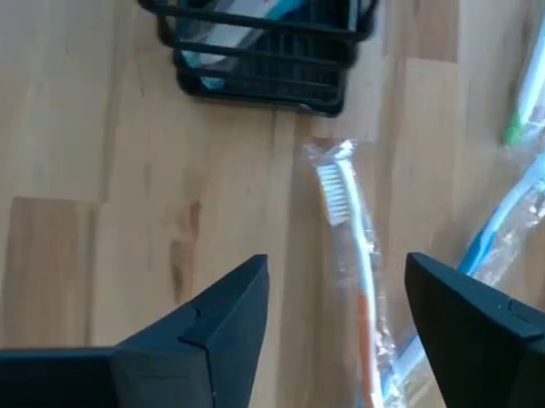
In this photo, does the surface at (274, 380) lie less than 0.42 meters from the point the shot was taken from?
yes
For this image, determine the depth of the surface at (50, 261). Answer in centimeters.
The surface at (50, 261) sits about 17.6 centimeters away.
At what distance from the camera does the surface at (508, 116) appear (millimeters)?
Roughly 184 millimeters from the viewpoint.
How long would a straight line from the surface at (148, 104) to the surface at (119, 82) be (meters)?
Just about 0.017 meters.
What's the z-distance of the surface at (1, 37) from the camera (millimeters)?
It's about 183 millimeters away.
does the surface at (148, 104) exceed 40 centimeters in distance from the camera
no
